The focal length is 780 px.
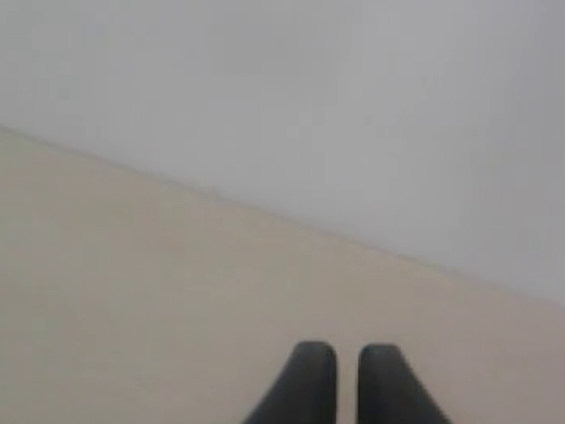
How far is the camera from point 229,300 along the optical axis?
1.770 feet

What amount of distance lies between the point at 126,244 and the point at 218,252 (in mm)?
67

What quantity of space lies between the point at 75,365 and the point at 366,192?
0.953 feet

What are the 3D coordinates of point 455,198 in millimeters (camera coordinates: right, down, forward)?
(143, -11, 635)

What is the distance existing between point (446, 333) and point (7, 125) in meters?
0.39

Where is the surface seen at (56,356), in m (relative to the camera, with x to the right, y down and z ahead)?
(-0.122, 0.079, 0.444)

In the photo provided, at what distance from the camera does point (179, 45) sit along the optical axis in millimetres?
611

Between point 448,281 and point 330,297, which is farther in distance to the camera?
point 448,281

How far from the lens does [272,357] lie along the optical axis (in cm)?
49.4

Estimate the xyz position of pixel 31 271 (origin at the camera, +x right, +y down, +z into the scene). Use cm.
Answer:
(-15.5, 3.7, 50.8)

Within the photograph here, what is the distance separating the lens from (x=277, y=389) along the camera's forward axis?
9.7cm

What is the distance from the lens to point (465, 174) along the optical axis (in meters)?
0.62

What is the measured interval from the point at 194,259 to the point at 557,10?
31.8 cm

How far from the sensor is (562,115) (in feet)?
1.93

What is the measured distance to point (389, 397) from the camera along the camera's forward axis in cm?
9.5

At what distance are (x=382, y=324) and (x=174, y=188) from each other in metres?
0.22

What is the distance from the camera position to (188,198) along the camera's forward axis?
65.9 cm

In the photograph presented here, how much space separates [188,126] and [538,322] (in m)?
0.33

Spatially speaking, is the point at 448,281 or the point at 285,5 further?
the point at 448,281

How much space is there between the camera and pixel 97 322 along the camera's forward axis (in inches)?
18.86
